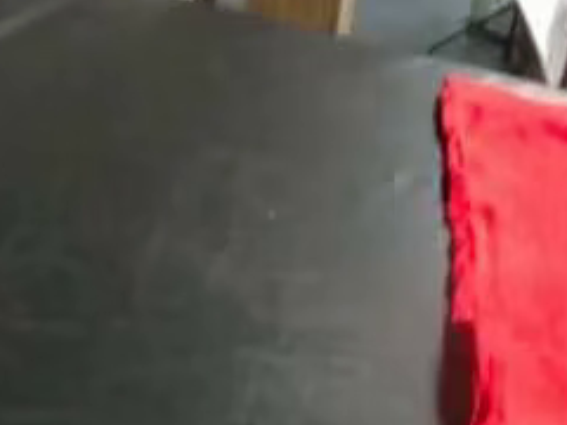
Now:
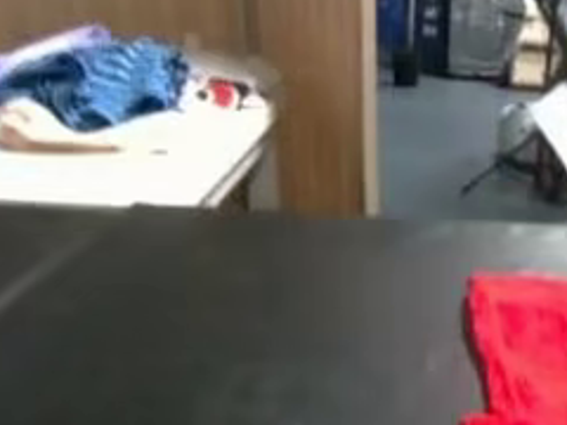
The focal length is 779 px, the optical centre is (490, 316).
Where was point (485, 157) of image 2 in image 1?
[456, 19]
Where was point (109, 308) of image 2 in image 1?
[82, 73]
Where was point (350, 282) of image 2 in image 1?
[323, 95]
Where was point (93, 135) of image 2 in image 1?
out of view
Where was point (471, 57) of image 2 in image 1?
out of view
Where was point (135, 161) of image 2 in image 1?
out of view
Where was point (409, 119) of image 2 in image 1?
out of view
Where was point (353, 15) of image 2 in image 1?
out of view
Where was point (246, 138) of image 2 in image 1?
out of view
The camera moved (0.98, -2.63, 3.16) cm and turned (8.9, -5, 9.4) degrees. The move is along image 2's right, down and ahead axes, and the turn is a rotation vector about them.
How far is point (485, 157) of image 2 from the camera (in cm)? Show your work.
In image 1: (456, 19)
Lens distortion: small
Without the rotation = (456, 19) rotated by (-8.9, 5, -9.4) degrees = (488, 154)
Shift in x = 488 - 485 = 3 px, too small to triangulate
Estimated depth ≈ 410.8 cm
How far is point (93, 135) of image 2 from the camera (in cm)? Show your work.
In image 1: out of view, so can't triangulate
Estimated depth ≈ 72.0 cm
